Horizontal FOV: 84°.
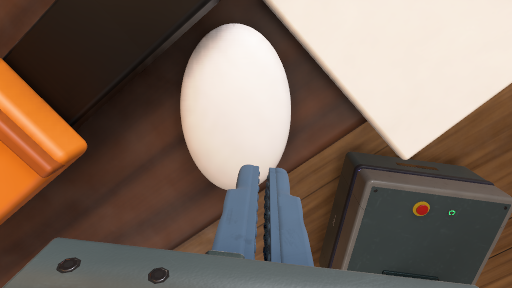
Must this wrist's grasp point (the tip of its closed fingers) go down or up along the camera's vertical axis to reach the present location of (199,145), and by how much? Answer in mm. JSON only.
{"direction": "up", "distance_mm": 20}

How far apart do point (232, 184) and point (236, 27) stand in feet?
0.409

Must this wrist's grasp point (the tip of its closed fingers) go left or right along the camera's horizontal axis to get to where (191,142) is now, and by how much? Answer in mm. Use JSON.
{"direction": "left", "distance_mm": 55}

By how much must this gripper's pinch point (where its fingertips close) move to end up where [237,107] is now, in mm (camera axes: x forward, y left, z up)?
(51, 17, 49)

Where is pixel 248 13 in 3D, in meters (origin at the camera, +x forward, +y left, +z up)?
(0.222, 0.006, 0.102)

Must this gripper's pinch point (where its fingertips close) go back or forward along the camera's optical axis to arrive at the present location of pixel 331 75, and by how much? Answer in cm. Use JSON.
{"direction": "forward", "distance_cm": 5.8}

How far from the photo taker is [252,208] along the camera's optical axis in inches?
4.67

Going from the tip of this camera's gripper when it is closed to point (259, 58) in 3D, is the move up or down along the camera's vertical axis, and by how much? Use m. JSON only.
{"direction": "up", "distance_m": 0.084}

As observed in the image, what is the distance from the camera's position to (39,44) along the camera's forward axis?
0.184m

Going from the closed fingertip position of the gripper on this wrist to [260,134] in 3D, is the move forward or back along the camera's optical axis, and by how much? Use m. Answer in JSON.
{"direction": "forward", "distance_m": 0.062}

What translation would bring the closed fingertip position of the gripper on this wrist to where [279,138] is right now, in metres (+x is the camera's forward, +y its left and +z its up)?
(0.071, -0.016, 0.026)

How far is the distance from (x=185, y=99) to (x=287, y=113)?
8.0 centimetres

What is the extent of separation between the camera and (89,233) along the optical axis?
0.300 m

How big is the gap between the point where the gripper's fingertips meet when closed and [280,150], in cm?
8.1

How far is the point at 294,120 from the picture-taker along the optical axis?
0.251 m

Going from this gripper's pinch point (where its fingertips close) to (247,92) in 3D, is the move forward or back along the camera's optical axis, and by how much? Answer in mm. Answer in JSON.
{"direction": "forward", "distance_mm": 49}

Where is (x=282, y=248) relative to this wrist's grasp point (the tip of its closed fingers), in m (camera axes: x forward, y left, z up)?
(-0.066, -0.005, -0.014)

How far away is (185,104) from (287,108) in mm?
80

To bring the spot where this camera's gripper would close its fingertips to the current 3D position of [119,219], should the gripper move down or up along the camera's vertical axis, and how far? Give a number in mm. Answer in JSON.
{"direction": "down", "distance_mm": 56}

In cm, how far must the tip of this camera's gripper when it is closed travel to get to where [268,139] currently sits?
7.1
